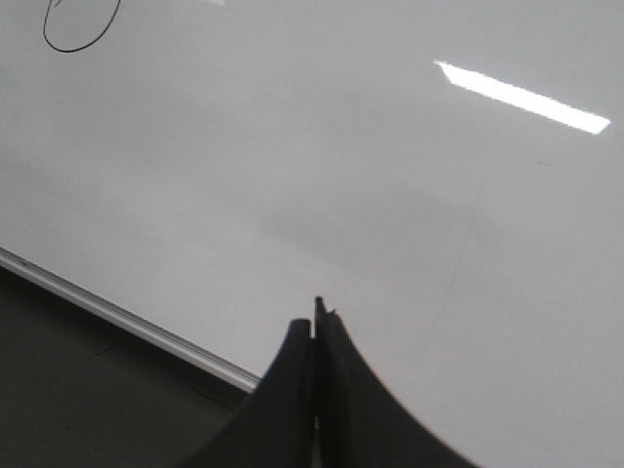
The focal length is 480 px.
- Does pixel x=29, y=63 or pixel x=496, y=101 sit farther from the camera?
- Pixel x=29, y=63.
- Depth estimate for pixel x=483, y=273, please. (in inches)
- 13.3 inches.
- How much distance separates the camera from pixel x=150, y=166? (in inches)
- 15.5 inches.
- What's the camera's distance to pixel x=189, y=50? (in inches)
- 14.3 inches.
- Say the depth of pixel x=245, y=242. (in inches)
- 15.2 inches.
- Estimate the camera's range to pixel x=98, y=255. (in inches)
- 17.0 inches.
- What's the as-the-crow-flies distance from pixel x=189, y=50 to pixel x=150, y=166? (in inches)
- 3.8 inches.
